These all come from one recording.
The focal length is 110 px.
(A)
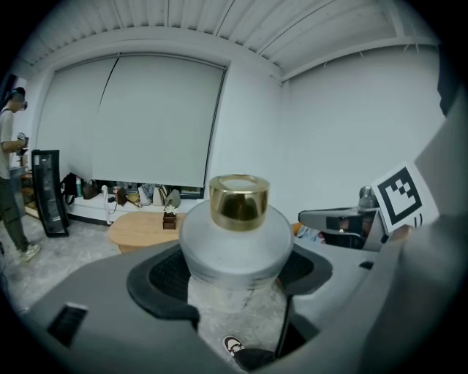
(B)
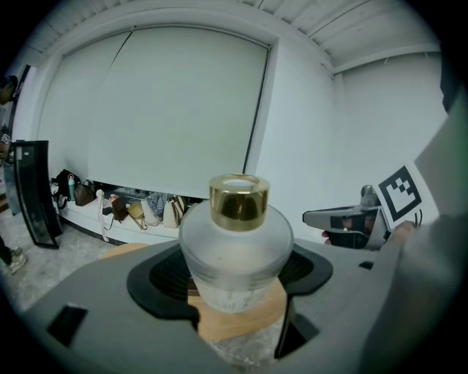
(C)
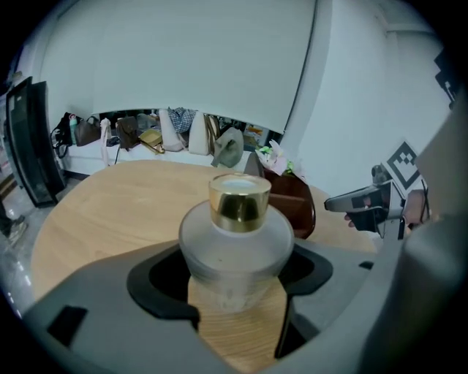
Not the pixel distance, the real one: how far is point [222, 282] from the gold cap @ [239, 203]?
About 0.06 m apart.
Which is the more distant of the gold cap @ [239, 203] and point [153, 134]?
Looks like point [153, 134].
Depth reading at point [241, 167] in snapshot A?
The depth is 1.64 m.
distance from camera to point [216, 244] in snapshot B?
Approximately 0.07 m.
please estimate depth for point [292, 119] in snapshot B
The depth is 0.90 m.
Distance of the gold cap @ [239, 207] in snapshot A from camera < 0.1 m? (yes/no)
yes
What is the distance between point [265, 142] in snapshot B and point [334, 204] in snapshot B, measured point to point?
Around 1.23 m, point to point.
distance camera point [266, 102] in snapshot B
0.89 m.
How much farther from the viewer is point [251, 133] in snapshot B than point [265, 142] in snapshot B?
Just about 0.16 m.
